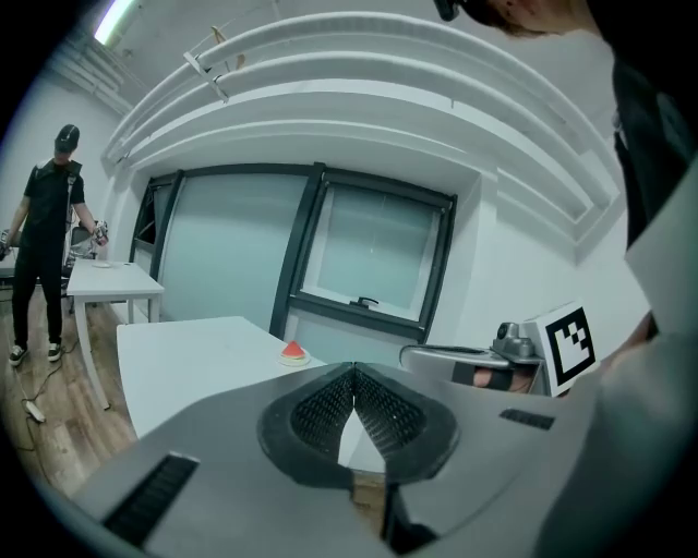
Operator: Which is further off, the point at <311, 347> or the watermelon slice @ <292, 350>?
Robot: point at <311, 347>
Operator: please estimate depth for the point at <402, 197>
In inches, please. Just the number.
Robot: 36.2
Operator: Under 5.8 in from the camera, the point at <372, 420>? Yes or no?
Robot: yes
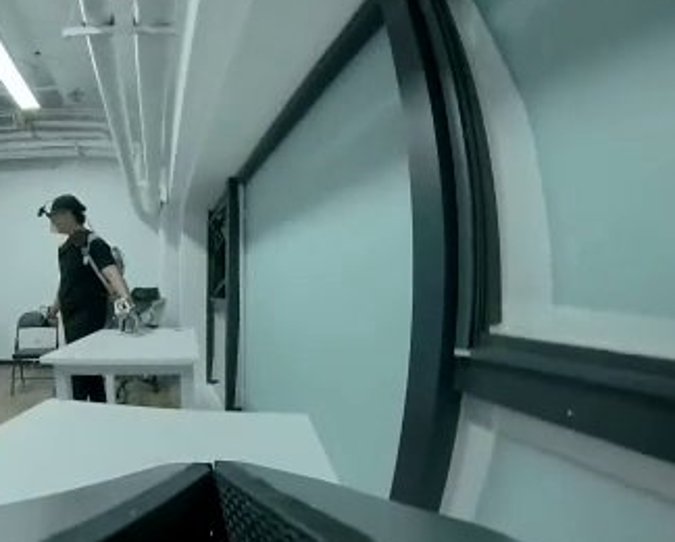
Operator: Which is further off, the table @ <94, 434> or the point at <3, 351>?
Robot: point at <3, 351>
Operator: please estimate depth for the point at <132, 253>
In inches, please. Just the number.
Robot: 120.6
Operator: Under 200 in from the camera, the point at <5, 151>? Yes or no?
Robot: yes
